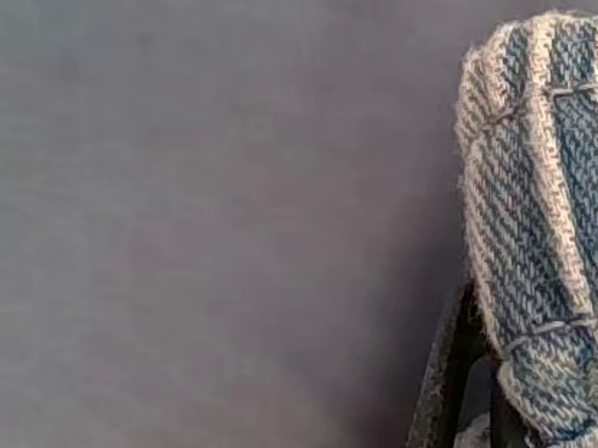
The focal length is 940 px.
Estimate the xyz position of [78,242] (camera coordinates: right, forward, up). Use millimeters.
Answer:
(-36, 166, -4)

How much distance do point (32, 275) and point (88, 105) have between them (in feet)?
0.097

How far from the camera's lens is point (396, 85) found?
168 mm

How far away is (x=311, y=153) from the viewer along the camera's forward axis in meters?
0.168

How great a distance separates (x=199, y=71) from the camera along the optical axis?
0.168 metres

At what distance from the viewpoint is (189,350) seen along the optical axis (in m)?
0.166

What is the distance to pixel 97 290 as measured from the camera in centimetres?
16.6

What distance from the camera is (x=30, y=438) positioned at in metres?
0.165

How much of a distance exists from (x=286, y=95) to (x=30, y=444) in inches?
2.87

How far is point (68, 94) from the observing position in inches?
6.56

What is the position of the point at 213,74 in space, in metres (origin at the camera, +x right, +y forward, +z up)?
(-0.013, 0.168, 0.025)

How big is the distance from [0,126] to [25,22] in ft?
0.057

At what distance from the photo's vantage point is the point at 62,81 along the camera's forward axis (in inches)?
6.56

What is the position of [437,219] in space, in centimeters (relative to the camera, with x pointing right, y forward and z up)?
(2.5, 16.8, 0.1)

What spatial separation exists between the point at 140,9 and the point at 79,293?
4.9cm

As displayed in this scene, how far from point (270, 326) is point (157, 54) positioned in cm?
5.0

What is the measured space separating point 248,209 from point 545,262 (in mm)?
80

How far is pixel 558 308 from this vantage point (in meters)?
0.094
